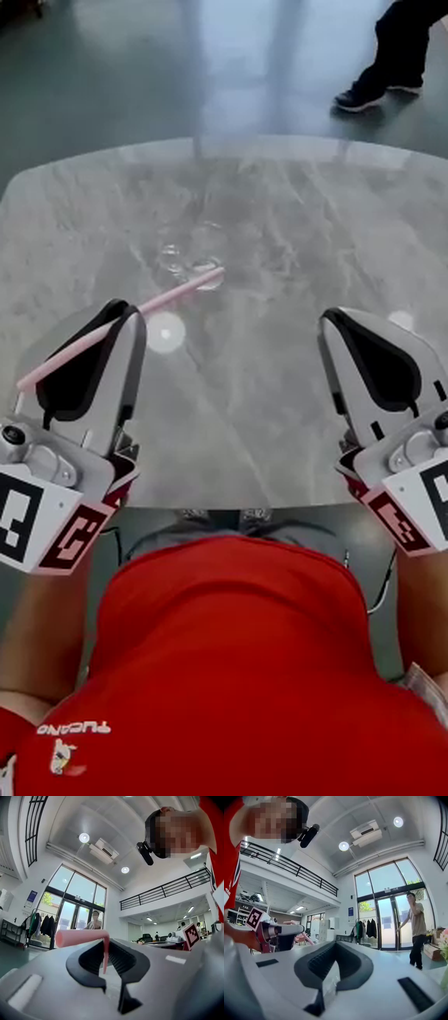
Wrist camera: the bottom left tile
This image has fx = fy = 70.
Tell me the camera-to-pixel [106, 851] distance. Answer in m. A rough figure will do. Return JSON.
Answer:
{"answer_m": 2.6}
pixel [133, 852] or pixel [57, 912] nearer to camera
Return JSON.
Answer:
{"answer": "pixel [57, 912]"}
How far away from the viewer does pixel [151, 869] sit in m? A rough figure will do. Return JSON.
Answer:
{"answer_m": 4.0}
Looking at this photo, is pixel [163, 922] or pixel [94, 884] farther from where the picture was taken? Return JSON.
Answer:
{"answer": "pixel [163, 922]"}
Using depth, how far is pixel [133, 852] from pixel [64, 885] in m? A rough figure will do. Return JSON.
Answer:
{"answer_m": 4.8}
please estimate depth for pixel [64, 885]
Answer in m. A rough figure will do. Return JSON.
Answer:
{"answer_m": 2.8}
